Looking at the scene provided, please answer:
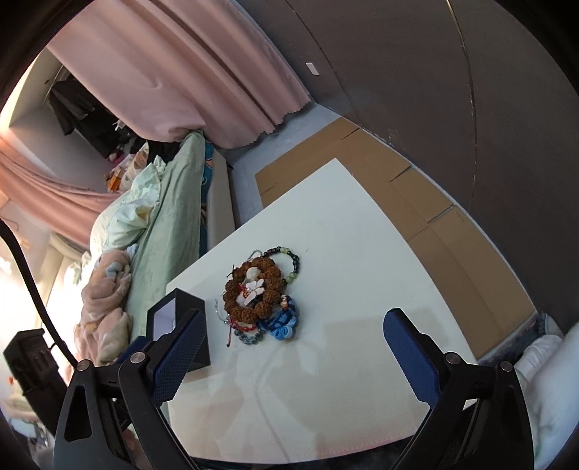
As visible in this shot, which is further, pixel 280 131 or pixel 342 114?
pixel 280 131

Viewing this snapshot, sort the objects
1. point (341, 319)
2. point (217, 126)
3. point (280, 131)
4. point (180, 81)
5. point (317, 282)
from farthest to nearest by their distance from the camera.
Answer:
point (280, 131) → point (217, 126) → point (180, 81) → point (317, 282) → point (341, 319)

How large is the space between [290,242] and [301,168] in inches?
37.23

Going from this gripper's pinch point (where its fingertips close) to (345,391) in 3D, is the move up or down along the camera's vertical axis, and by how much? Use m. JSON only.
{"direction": "down", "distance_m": 0.100}

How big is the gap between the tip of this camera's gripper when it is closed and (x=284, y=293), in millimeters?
145

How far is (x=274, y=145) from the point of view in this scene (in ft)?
4.780

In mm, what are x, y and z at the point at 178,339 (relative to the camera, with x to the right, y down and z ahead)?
(-49, 39, 81)

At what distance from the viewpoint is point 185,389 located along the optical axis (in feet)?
0.920

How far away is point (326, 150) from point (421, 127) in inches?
24.75

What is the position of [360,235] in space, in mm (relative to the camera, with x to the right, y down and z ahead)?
(78, -16, 248)

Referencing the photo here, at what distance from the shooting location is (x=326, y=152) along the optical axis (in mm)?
1102

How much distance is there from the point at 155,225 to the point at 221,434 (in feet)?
2.477

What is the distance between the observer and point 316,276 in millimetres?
259

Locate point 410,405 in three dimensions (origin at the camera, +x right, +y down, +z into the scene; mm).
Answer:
(104, 138, 140)

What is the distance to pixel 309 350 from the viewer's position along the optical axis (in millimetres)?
219

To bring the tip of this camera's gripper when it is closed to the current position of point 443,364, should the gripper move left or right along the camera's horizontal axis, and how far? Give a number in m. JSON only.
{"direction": "right", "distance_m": 0.054}

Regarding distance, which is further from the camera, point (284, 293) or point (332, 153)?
point (332, 153)

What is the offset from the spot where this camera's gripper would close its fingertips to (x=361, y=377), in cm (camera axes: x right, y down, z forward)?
(6.3, 8.5, 4.8)

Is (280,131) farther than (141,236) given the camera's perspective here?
Yes

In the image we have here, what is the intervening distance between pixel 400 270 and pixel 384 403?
0.130 meters

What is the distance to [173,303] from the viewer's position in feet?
1.006

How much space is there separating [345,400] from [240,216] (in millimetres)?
1179

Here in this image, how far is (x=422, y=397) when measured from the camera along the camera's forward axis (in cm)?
6.1

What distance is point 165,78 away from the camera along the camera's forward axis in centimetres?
98.3

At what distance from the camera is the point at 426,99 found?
416mm

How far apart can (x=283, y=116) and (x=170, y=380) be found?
185.4 cm

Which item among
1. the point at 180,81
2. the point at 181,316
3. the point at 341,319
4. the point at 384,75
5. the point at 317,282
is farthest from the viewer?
the point at 180,81
